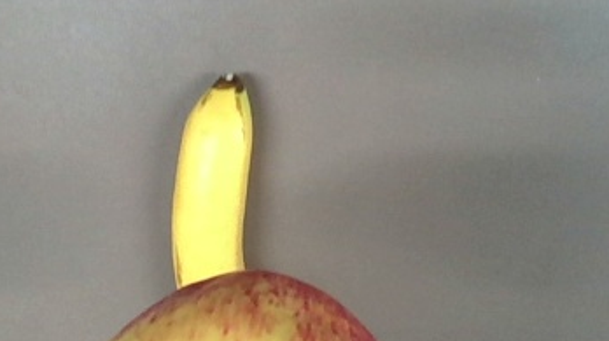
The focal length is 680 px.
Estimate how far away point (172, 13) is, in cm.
35.1
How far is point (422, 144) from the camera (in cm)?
36.6
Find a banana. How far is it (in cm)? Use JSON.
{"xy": [214, 156], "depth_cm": 33.3}
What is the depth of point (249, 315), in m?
0.128
